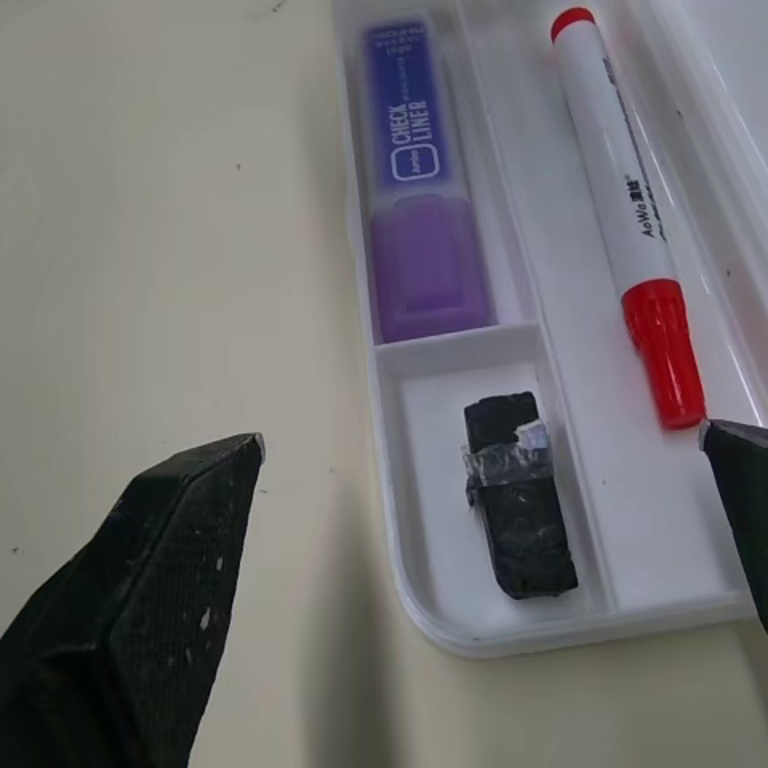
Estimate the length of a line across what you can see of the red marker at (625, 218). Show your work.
Actual size: about 1.4 cm
Endpoints: (600, 225), (656, 211)
Size in pixels = sqrt((656 - 600)^2 + (225 - 211)^2) = 58 px
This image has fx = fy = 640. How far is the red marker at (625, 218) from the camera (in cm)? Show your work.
Distance from the camera = focal length * actual size / size in pixels = 640 * 1.4 / 58 = 15.4 cm
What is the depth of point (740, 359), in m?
0.146
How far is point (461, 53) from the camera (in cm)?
19.8
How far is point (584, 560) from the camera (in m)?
0.130
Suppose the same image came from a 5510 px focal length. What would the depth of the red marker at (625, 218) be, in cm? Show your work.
Distance from the camera = focal length * actual size / size in pixels = 5510 * 1.4 / 58 = 133.0 cm
